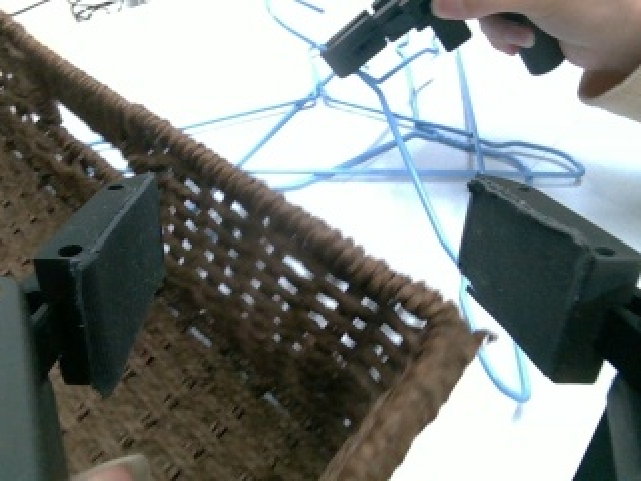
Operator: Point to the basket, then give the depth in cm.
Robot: (x=281, y=263), 14.6 centimetres
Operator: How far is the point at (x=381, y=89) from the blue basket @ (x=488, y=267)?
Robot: I don't see the blue basket anywhere in the frame.
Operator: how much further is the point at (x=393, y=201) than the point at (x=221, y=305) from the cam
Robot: 12.7 centimetres
